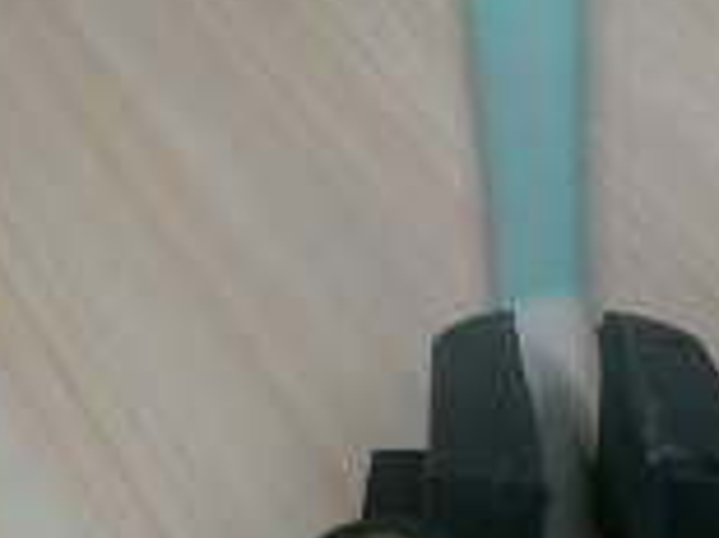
### What's nearer the camera in this picture, the surface at (517,326) or the teal handle seen at (526,57)?
[A] the surface at (517,326) [B] the teal handle seen at (526,57)
A

### Work out how far the surface at (201,252) is from the camera's viewpoint.
[A] 10.4 inches [B] 5.3 inches [C] 20.3 inches
B

### What's the z-distance of the surface at (340,503) from the camera?
[A] 4.6 inches [B] 7.4 inches
A

### What's the distance from my viewpoint to the surface at (34,401)?
[A] 8.4 inches [B] 1.8 inches [C] 3.0 inches [D] 5.0 inches
D

### Estimate the camera's range to the surface at (419,71).
[A] 2.8 inches [B] 11.7 inches [C] 5.7 inches [D] 24.1 inches
C

### So how far away from us is the surface at (340,95) in this picture?
[A] 5.7 inches [B] 8.8 inches
A

